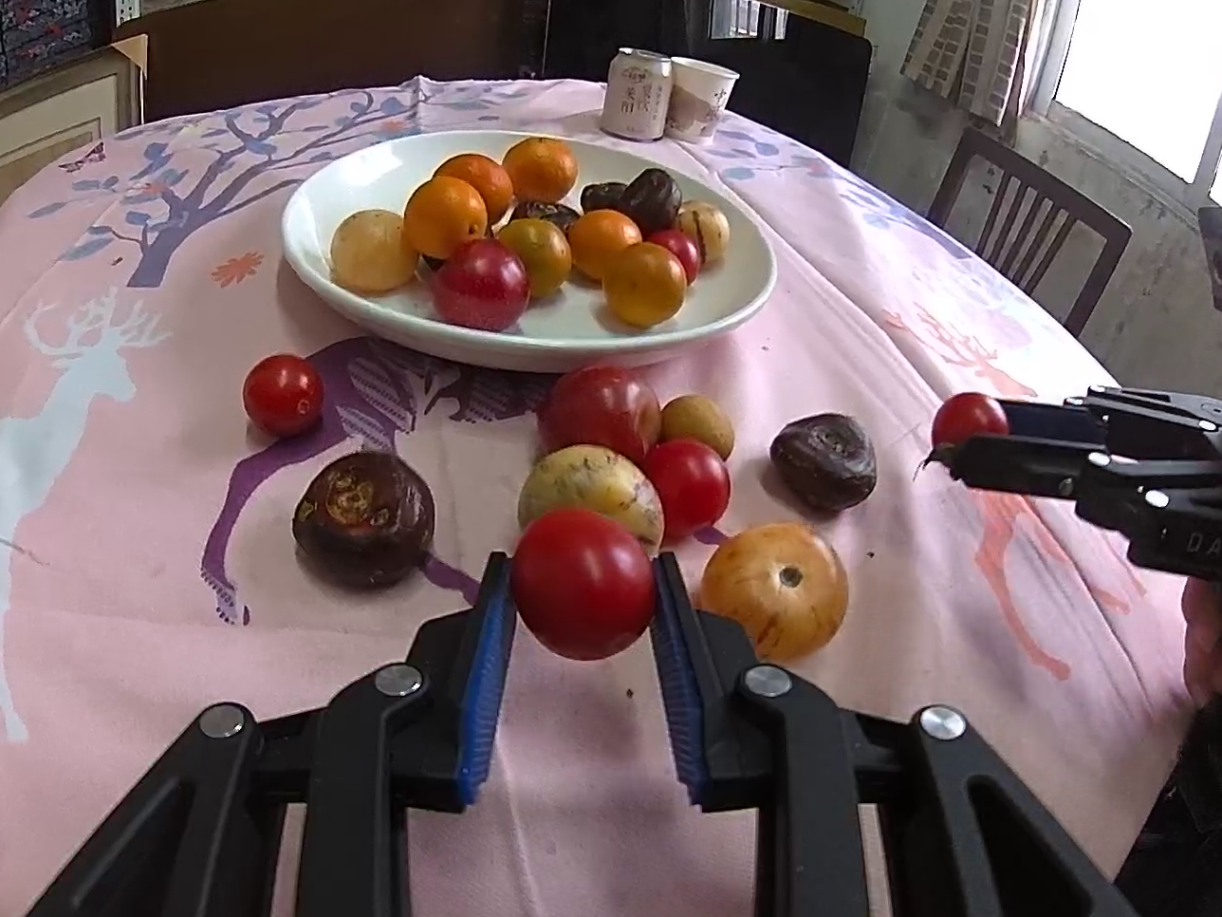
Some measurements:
Relative to the photo, should the red tomato at (580, 575) be pushed down or up so it arrives at the white plate at (390, 173)?
Answer: up
For the white plate at (390, 173) to reach the cherry tomato at (285, 391), which vertical direction in the image does it need to move?
Answer: down
In this image, would the can at (638, 87) be right or left of the white plate at (390, 173)?
Answer: right
Toward which side of the frame must the red tomato at (580, 575) be moved to get to the cherry tomato at (285, 391)? Say left or right.
Answer: left
